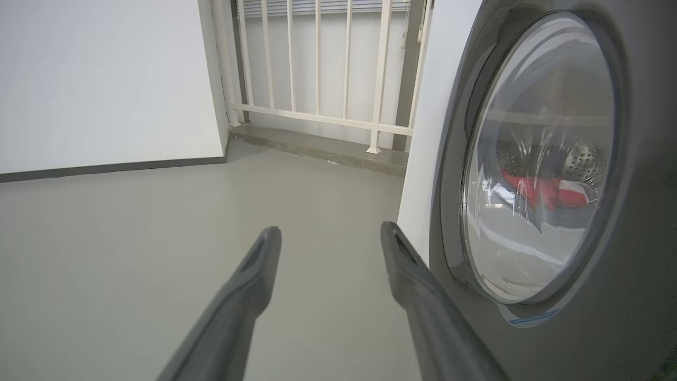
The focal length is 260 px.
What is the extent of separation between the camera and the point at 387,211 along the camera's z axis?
0.96m

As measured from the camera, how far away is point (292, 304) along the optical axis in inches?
23.85

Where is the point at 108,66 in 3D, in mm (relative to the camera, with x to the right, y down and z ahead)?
(-923, -479, 1012)

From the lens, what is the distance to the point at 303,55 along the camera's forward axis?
1200mm

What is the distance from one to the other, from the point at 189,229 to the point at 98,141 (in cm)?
73.3

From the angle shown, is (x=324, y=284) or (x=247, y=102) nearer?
(x=324, y=284)

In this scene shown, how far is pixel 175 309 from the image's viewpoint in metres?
0.57

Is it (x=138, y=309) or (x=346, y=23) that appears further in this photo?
(x=346, y=23)

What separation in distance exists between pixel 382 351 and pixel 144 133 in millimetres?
1284

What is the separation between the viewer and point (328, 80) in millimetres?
1201

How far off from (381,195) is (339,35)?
696 millimetres

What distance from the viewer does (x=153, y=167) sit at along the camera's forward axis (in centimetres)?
121.7

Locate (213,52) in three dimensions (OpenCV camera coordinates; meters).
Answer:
(-0.595, -0.641, 1.239)

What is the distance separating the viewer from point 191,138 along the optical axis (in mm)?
1223

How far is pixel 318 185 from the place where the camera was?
1125mm

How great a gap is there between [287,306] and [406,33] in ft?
3.29

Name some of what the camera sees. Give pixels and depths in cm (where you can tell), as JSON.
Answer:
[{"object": "white railing", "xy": [317, 111], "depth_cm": 128.2}, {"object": "door", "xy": [624, 264]}, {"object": "white wall", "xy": [106, 79], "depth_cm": 103.0}]

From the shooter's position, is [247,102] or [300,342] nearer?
[300,342]
